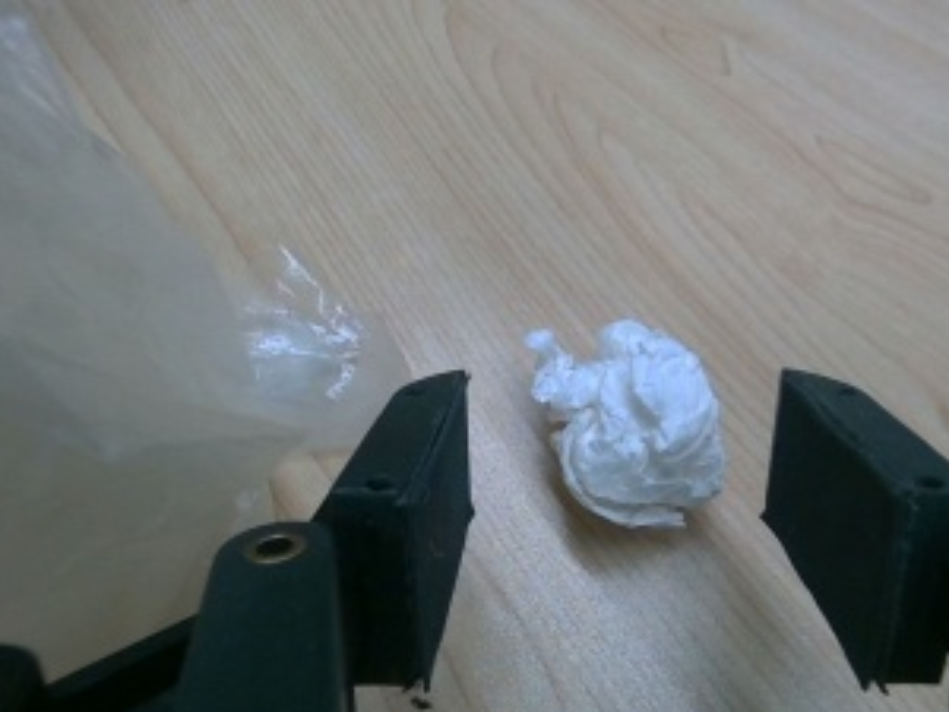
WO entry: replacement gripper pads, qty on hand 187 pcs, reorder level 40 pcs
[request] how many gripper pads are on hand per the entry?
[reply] 187 pcs
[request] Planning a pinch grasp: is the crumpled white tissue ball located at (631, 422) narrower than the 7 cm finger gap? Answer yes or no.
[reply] yes
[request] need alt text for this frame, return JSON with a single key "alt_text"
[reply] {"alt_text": "Open gripper jaws on either side of a crumpled white wad on a wood-grain surface, with a translucent plastic bag at left."}
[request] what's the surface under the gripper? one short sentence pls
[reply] It's a light surface with a wood-grain pattern.
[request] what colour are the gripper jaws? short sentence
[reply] The gripper jaws are black.
